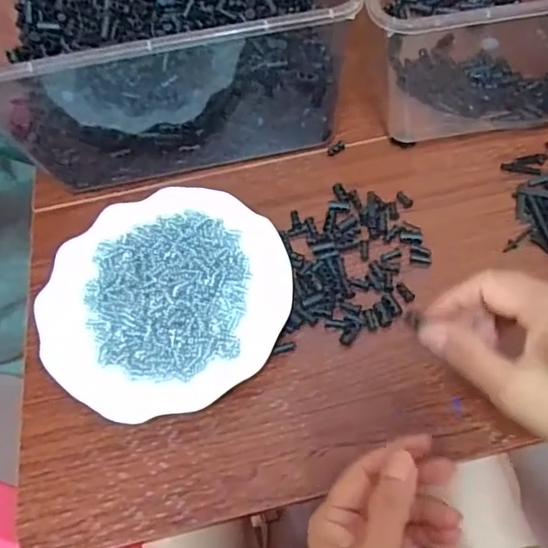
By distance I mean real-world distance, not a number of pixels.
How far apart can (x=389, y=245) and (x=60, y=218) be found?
0.286 metres

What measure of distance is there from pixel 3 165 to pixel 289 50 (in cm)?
29.8

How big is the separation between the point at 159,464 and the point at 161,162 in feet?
0.812

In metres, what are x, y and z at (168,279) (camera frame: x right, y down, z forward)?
(-0.079, 0.005, 0.415)

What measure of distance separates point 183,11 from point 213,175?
15.5 cm

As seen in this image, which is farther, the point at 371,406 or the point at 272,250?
the point at 272,250

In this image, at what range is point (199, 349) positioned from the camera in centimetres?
39.0

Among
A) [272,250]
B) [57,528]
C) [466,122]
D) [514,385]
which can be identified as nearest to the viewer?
[514,385]

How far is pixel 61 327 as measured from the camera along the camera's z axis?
40.4 centimetres

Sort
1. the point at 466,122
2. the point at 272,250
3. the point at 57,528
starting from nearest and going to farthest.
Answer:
the point at 57,528 → the point at 272,250 → the point at 466,122

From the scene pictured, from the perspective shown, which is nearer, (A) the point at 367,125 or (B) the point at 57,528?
(B) the point at 57,528

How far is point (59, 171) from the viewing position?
1.521 feet

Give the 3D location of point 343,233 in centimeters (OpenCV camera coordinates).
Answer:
(5.7, -3.3, 43.4)

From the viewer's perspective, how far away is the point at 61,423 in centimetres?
39.2

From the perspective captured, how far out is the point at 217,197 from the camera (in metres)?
0.448

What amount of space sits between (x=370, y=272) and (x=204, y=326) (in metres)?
0.132

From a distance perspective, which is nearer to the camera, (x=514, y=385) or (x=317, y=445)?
(x=514, y=385)

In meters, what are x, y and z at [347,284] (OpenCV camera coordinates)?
(0.058, 0.009, 0.410)

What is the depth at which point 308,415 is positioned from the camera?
37.3 centimetres

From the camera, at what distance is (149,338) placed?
1.303 ft

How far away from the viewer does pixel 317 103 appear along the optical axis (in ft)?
1.452

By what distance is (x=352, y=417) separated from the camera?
370mm

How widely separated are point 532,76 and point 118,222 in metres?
0.394
